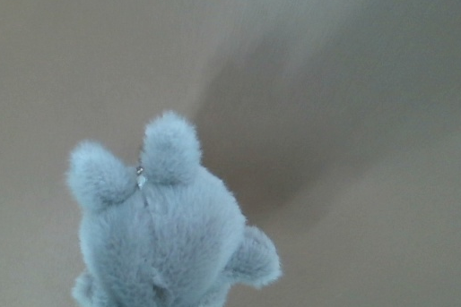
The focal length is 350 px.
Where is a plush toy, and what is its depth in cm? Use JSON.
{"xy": [169, 243], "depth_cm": 11.9}
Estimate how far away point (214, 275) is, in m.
0.123
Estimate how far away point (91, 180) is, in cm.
12.4
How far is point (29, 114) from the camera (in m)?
0.237
